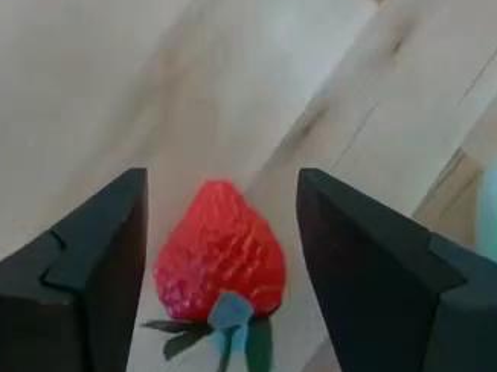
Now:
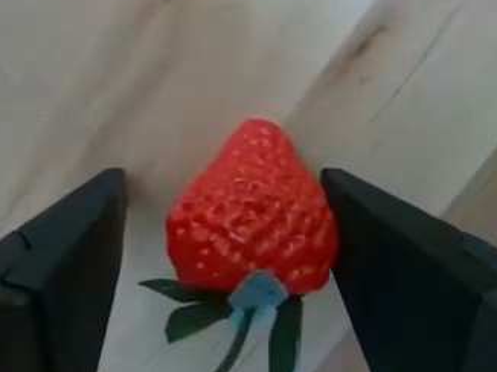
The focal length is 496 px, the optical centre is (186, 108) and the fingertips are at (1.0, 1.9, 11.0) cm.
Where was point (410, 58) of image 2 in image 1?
[344, 138]
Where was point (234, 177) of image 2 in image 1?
[199, 227]
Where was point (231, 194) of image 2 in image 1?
[198, 240]
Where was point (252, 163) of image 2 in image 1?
[211, 215]
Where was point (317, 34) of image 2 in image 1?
[272, 118]
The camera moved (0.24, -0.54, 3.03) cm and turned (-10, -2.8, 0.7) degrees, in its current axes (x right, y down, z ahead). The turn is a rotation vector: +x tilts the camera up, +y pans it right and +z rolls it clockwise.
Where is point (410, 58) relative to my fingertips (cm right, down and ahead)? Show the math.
In image 1: (344, 138)
Lens distortion: small
Without the rotation = (344, 138) rotated by (10, 2.8, -0.7) degrees = (372, 49)
Parallax in x = 372 - 410 = -38 px
Pixels from centre = 372 - 186 = 186 px
Depth = (focal length · move right - pixels from centre · move ahead) / parallax = (496 · 0.24 - 186 · 3.03) / (-38) = (119.04 - 563.58) / (-38) = -444.54 / (-38) = 11.7 cm
Right of the camera = (x - centre x) · depth / focal length = (410 - 186) · 11.7 / 496 = 5.3 cm
Down from the camera = (y - centre y) · depth / focal length = (58 - 108) · 11.7 / 496 = -1.2 cm
From the fingertips = (right, down, depth) - fingertips = (5.3, -1.2, 11.7) - (1.0, 1.9, 11.0) = (4.3, -3.1, 0.7) cm
Would closing now pinch that exact spot? no
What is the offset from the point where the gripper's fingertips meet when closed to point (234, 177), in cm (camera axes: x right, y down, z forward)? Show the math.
In image 1: (199, 227)
Lens distortion: small
Without the rotation = (199, 227) rotated by (10, 2.8, -0.7) degrees = (224, 138)
Parallax in y = 138 - 177 = -39 px
Pixels from centre = 138 - 108 = 30 px
Depth = (focal length · move down - pixels from centre · move ahead) / parallax = (496 · (-0.54) - 30 · 3.03) / (-39) = (-267.84 - 90.9) / (-39) = -358.74 / (-39) = 9.2 cm
Right of the camera = (x - centre x) · depth / focal length = (234 - 186) · 9.2 / 496 = 0.9 cm
Down from the camera = (y - centre y) · depth / focal length = (177 - 108) · 9.2 / 496 = 1.3 cm
From the fingertips = (right, down, depth) - fingertips = (0.9, 1.3, 9.2) - (1.0, 1.9, 11.0) = (-0.1, -0.6, -1.8) cm
Would closing now pinch that exact spot? maybe
